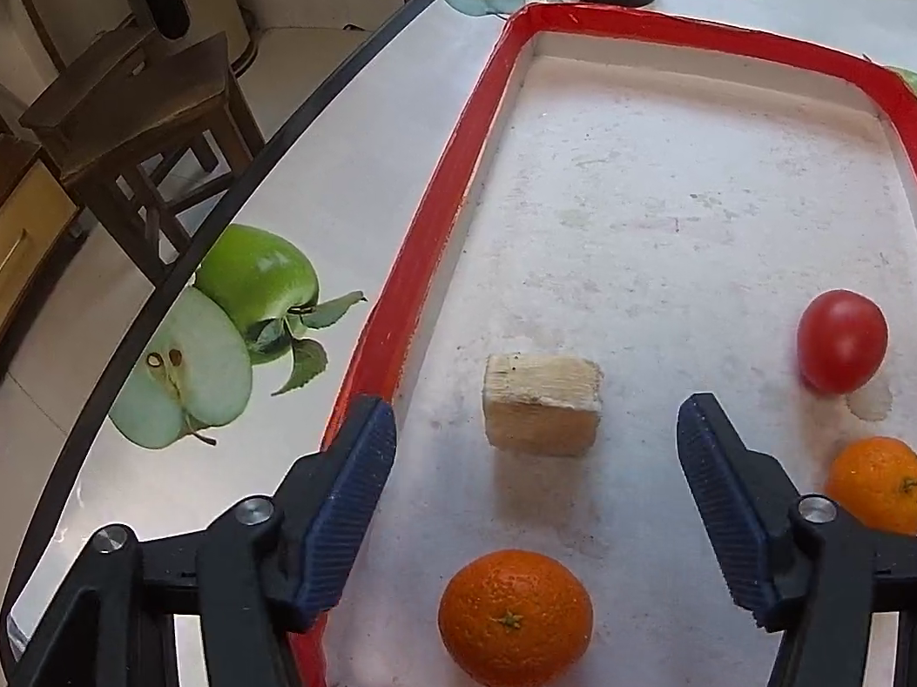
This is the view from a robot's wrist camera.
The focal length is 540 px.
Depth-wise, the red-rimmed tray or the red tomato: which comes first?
red tomato
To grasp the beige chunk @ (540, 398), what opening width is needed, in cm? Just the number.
3.0
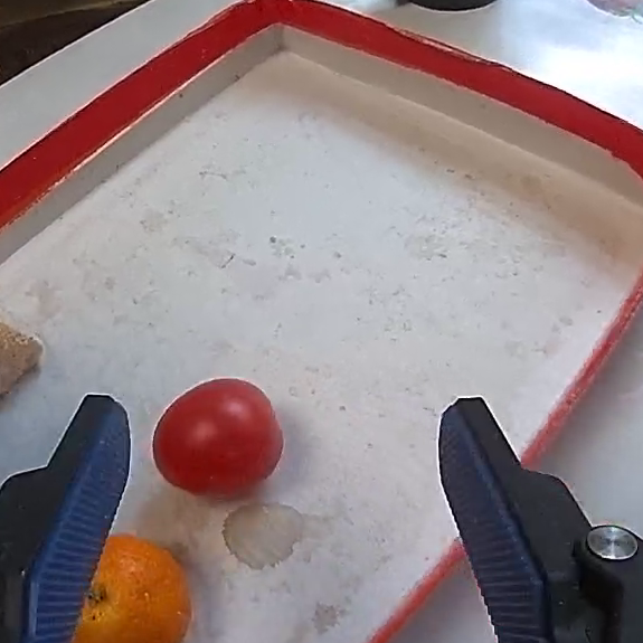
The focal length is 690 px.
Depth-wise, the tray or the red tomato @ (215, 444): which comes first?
red tomato
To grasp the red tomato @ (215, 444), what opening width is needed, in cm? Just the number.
3.4
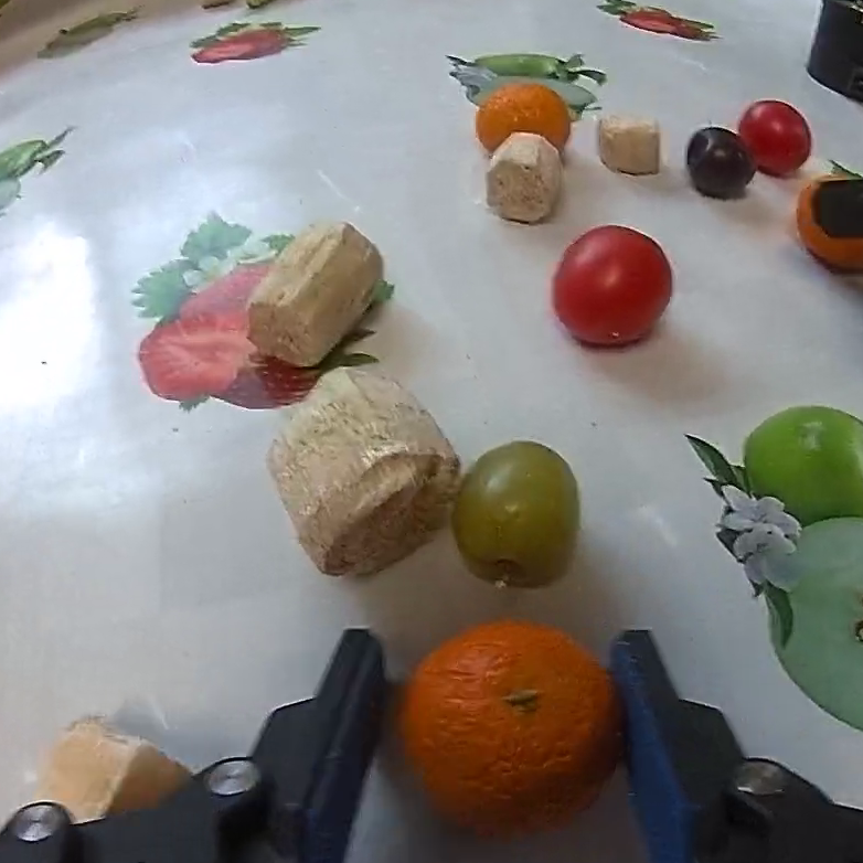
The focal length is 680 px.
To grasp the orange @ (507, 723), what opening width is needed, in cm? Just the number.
3.4
